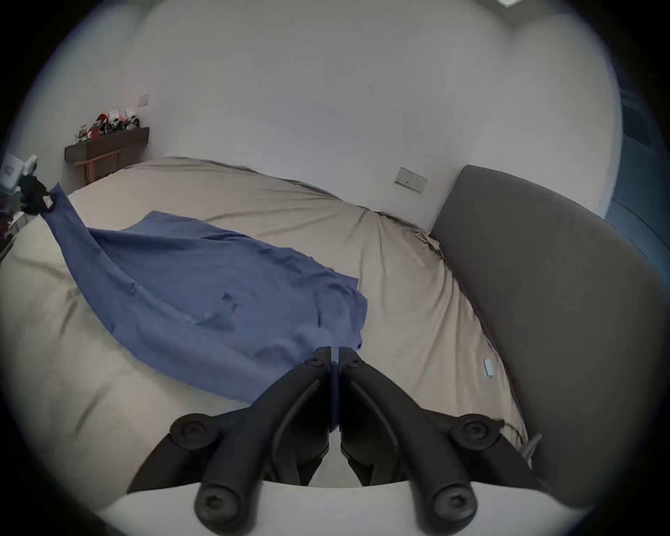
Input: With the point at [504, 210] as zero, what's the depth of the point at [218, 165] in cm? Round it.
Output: Around 47 cm deeper.
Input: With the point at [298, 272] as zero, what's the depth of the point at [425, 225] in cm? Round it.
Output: Around 75 cm deeper.
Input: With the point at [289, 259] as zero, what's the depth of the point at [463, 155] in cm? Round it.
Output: Around 45 cm deeper.
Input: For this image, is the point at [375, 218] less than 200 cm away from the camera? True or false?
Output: True.
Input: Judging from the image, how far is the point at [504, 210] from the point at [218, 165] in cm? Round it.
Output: Around 152 cm.
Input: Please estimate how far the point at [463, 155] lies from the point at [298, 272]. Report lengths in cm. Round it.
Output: Approximately 116 cm.
